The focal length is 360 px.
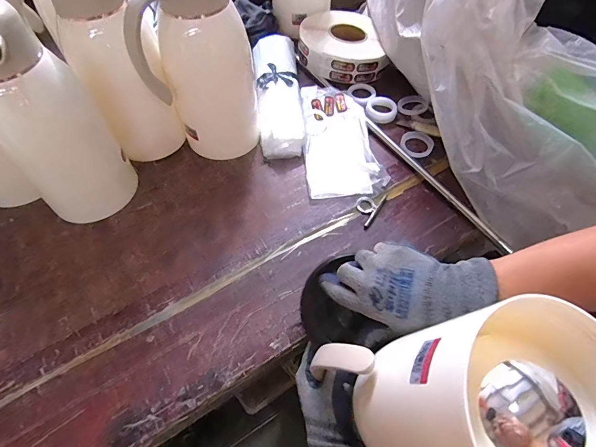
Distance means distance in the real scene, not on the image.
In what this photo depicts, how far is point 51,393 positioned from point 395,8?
0.749m

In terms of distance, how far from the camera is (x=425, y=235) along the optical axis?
0.549 metres

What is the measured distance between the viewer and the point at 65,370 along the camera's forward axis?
43.1 centimetres

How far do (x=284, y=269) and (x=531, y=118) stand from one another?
1.215ft

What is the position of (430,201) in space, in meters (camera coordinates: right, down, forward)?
(0.213, -0.036, 0.585)

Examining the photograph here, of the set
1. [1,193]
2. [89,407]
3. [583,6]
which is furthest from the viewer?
[583,6]

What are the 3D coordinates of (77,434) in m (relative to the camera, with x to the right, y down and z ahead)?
(-0.241, 0.231, 0.396)

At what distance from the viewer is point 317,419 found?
0.400m

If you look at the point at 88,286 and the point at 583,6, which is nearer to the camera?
the point at 88,286

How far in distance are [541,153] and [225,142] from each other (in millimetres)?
455

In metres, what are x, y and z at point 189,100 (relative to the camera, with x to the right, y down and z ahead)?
(-0.167, -0.191, 0.559)

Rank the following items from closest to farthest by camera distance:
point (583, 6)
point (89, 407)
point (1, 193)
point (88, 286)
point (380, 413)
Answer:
point (380, 413), point (89, 407), point (88, 286), point (1, 193), point (583, 6)

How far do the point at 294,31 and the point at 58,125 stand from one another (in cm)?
56.1

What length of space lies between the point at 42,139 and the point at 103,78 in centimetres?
12.7

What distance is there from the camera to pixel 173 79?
539mm

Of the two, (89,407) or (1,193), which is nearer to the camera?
(89,407)

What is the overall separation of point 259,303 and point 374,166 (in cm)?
28.9

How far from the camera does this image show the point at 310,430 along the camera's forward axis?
404 mm

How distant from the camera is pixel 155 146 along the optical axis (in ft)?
1.993

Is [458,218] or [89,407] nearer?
[89,407]

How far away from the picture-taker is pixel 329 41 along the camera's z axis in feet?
2.360

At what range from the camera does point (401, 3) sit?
60.6cm

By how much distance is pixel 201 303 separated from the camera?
48.2 centimetres
